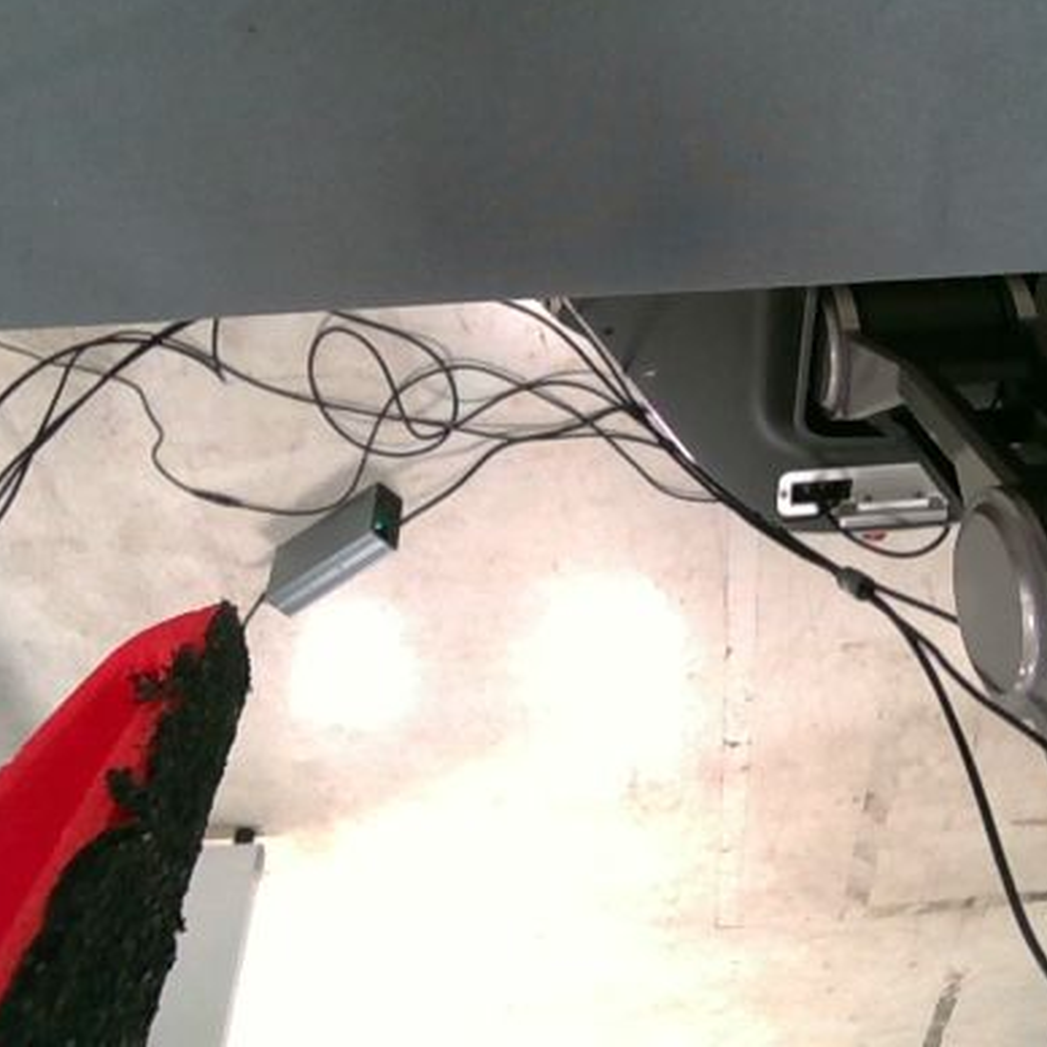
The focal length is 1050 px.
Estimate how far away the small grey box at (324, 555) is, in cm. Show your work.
True size ~ 21.5 cm
Edges: (269, 591), (400, 506)
Apparent size = sqrt((400 - 269)**2 + (591 - 506)**2) = 156 px
Depth = focal length * true size / apparent size = 1050 * 21.5 / 156 = 144.7 cm
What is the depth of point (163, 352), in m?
1.312
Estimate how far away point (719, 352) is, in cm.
95.5
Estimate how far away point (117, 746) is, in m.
0.076
